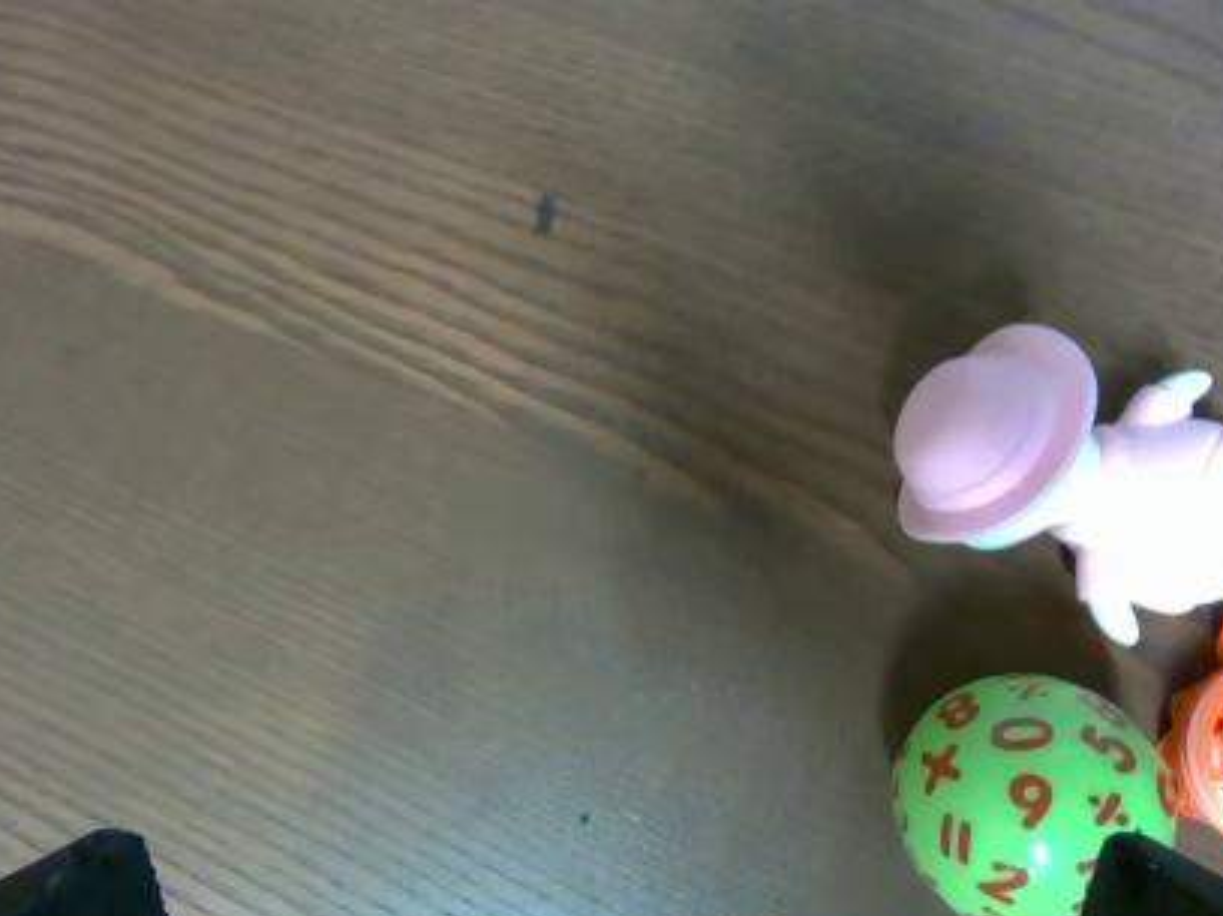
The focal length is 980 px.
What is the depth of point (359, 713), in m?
0.302
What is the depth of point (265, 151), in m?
0.342
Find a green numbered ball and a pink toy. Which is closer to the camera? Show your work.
Green numbered ball: pixel (1026, 764), depth ≈ 22.6 cm
Pink toy: pixel (1158, 494), depth ≈ 25.8 cm
Comparison: 22.6 < 25.8
Closer: green numbered ball
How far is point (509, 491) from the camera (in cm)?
31.2
